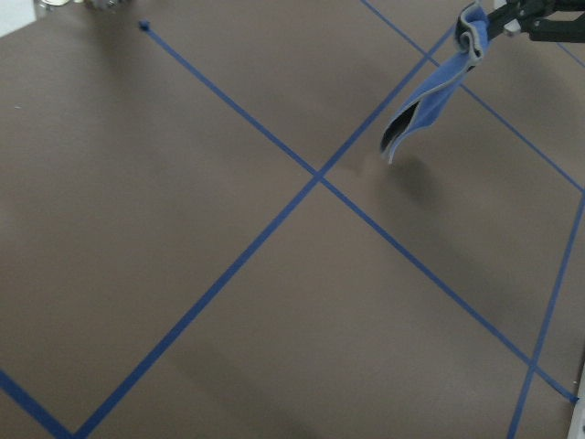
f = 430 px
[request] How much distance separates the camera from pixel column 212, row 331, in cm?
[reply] 42.4 cm
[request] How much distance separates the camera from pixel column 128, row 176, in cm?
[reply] 44.8 cm
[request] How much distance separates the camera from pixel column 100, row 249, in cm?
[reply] 40.9 cm
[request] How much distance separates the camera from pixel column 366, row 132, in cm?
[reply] 63.0 cm
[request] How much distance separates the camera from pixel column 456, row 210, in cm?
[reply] 64.7 cm
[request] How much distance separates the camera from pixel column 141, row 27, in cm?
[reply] 52.8 cm
